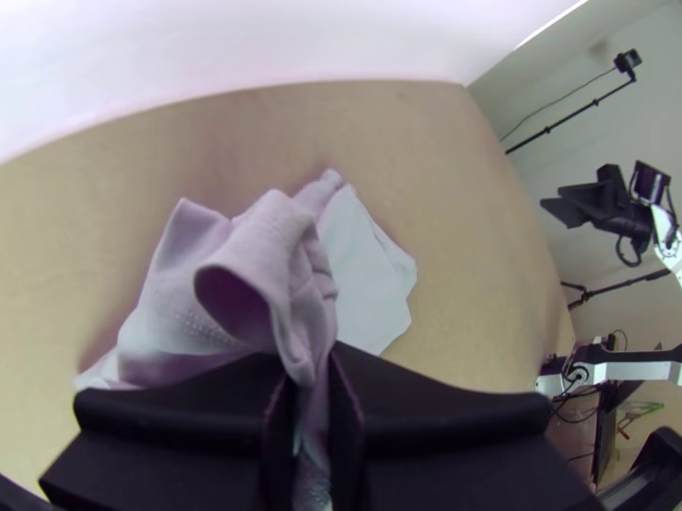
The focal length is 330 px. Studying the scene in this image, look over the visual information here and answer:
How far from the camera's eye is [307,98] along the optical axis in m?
0.410

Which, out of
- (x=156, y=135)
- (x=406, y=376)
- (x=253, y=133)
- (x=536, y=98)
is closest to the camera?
(x=406, y=376)

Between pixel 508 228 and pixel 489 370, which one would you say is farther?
pixel 508 228

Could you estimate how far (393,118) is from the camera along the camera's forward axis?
1.642 ft

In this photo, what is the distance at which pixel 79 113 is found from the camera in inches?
9.08

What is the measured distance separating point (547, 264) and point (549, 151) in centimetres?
123.7

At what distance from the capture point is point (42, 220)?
203mm

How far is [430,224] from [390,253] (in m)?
0.111

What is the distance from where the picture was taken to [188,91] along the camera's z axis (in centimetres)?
31.7

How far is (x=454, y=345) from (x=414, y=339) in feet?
0.271

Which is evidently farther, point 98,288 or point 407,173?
point 407,173

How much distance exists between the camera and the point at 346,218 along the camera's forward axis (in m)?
0.373

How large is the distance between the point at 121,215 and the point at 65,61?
0.161 metres

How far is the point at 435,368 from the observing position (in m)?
0.406

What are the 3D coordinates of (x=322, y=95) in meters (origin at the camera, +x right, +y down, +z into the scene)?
(-0.023, -0.230, 0.428)

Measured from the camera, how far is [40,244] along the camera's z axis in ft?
0.650

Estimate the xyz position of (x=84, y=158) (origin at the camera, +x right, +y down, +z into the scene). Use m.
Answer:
(-0.247, -0.098, 0.237)

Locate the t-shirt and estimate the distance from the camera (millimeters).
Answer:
[364, 274], 367 millimeters
